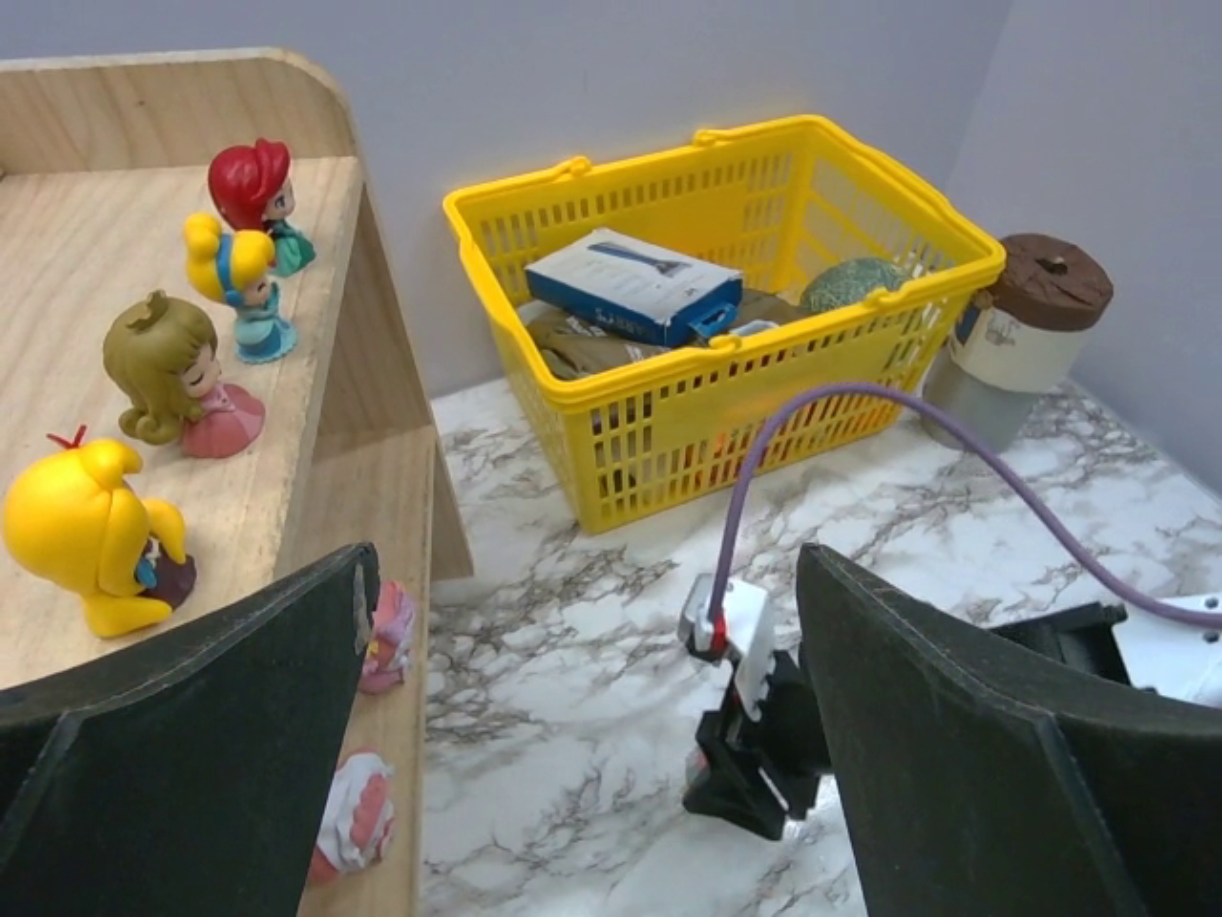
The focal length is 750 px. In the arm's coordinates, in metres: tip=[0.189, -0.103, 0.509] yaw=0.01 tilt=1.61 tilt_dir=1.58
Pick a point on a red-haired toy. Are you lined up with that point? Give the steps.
Red-haired toy: pixel (249, 176)
Going straight down, the gripper lands: below the image
Offset right in the image ≈ -0.146 m
Offset up in the image ≈ 0.209 m
Image right, in the arm's axes = (cos(yaw), sin(yaw)) = (cos(0.01), sin(0.01)) = (1.000, 0.010)
Image up, in the arm's axes = (-sin(yaw), cos(yaw)) = (-0.010, 1.000)
Move = offset right * image right + offset up * image up = -0.146 * (1.000, 0.010) + 0.209 * (-0.010, 1.000) = (-0.148, 0.208) m
Target = tip + move = (0.189, -0.103) + (-0.148, 0.208) = (0.041, 0.105) m
Length of the move = sqrt((-0.148)^2 + 0.208^2) = 0.255 m
Lined up (within 0.02 m)? 0.255 >= 0.02, so no
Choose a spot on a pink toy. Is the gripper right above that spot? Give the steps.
Pink toy: pixel (388, 660)
Going straight down, the gripper lands: below the image
Offset right in the image ≈ -0.119 m
Offset up in the image ≈ 0.108 m
Image right, in the arm's axes = (cos(yaw), sin(yaw)) = (cos(0.01), sin(0.01)) = (1.000, 0.010)
Image up, in the arm's axes = (-sin(yaw), cos(yaw)) = (-0.010, 1.000)
Move = offset right * image right + offset up * image up = -0.119 * (1.000, 0.010) + 0.108 * (-0.010, 1.000) = (-0.120, 0.107) m
Target = tip + move = (0.189, -0.103) + (-0.120, 0.107) = (0.069, 0.004) m
Length of the move = sqrt((-0.120)^2 + 0.107^2) = 0.161 m
Lined up (within 0.02 m)? 0.161 >= 0.02, so no
